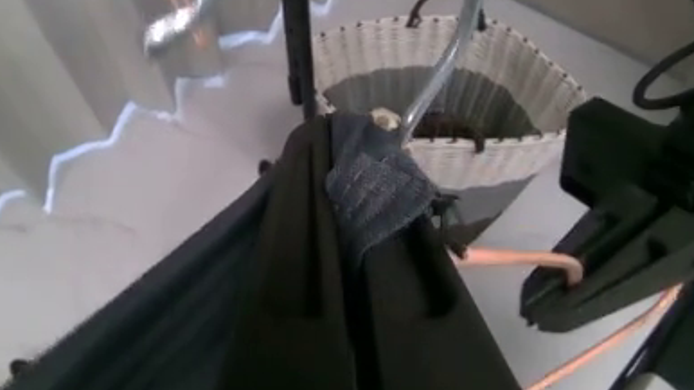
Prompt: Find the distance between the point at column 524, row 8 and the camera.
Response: Roughly 178 centimetres.

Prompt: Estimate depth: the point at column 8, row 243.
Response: Roughly 134 centimetres.

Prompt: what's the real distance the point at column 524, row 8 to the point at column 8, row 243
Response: Roughly 158 centimetres.

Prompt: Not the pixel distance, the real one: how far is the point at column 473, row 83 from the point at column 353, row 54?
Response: Roughly 27 centimetres.

